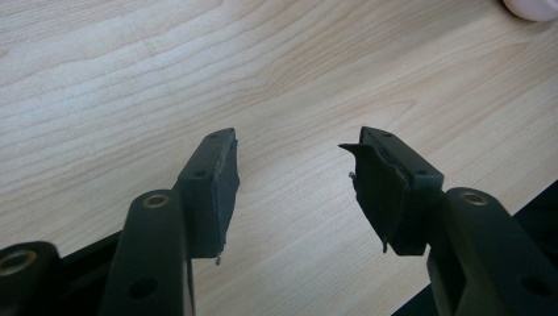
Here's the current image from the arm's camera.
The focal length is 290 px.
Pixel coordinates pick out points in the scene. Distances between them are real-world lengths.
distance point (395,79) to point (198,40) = 0.150 meters
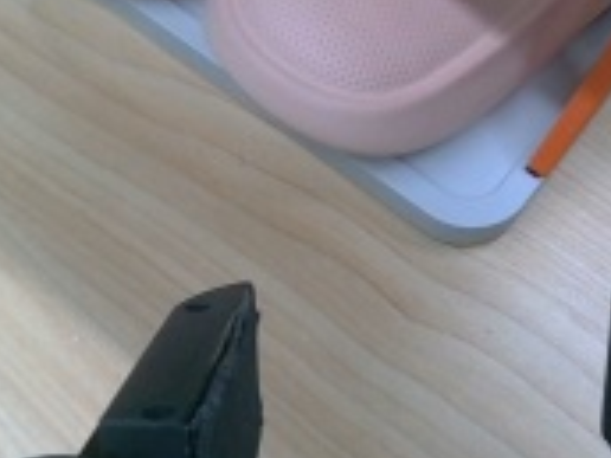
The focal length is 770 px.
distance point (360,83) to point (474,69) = 0.033 meters
